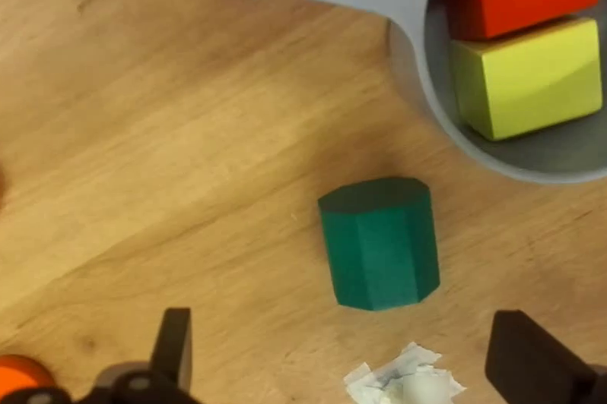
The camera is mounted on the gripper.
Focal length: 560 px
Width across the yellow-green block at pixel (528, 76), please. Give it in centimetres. around 2.9 cm
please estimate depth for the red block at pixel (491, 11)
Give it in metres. around 0.161 m
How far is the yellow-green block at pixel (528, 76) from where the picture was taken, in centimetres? around 17.0 cm
